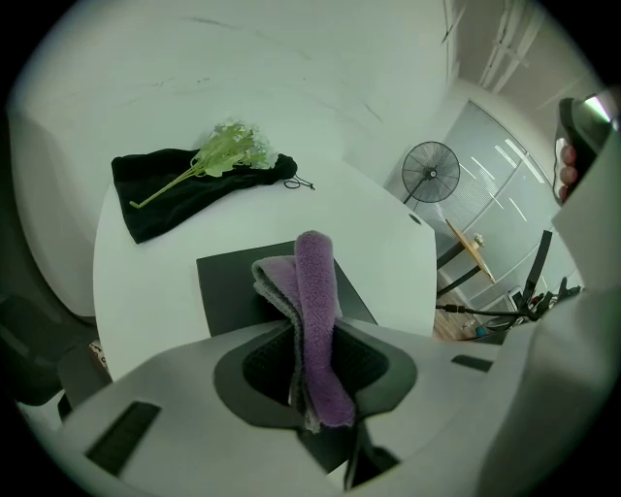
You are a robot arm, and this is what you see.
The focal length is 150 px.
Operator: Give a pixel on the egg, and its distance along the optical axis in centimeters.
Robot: can't see any egg
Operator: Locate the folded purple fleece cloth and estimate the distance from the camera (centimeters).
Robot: 315,291, 9 cm
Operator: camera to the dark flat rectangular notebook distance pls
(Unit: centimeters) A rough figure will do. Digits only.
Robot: 12
